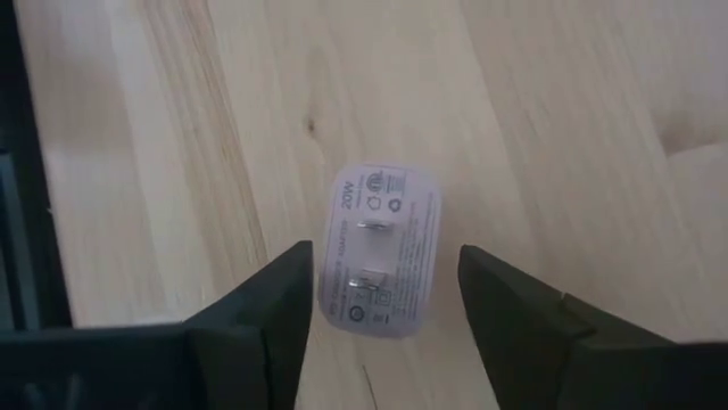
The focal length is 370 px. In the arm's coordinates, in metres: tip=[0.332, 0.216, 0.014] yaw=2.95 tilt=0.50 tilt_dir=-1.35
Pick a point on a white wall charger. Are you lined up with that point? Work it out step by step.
White wall charger: at (380, 268)
Where the gripper would land: (398, 267)
Error right in the picture ≈ -0.001 m
Error up in the picture ≈ 0.001 m
Picture right, in the arm's axes = (cos(yaw), sin(yaw)) = (cos(2.95), sin(2.95)) = (-0.982, 0.190)
Picture up, in the arm's axes = (-sin(yaw), cos(yaw)) = (-0.190, -0.982)
Move = error right · picture right + error up · picture up = -0.001 · (-0.982, 0.190) + 0.001 · (-0.190, -0.982) = (0.001, -0.001) m
Goal = tip + move = (0.332, 0.216) + (0.001, -0.001) = (0.333, 0.215) m
Distance to move = √(0.001² + (-0.001)²) = 0.001 m
Lined up (within 0.02 m)? 0.001 < 0.02, so yes
